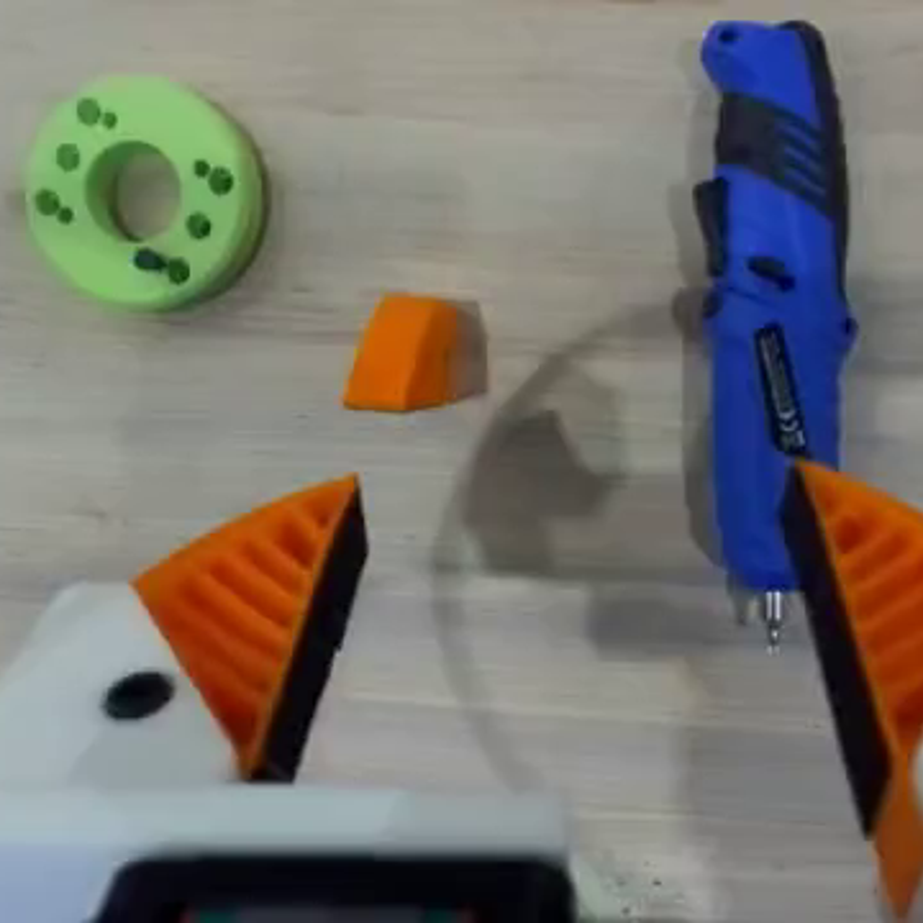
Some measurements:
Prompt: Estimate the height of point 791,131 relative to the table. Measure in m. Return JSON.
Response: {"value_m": 0.037}

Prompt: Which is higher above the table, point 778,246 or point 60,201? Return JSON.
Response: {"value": "point 778,246"}

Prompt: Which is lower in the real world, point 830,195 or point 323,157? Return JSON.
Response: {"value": "point 323,157"}

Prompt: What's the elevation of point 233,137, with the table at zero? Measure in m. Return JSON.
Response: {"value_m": 0.017}

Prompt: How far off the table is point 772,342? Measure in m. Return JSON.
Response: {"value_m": 0.043}

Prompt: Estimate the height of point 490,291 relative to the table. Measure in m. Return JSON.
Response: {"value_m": 0.000}

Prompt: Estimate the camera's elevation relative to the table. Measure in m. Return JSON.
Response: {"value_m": 0.374}

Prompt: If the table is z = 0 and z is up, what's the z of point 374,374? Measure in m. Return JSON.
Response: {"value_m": 0.083}

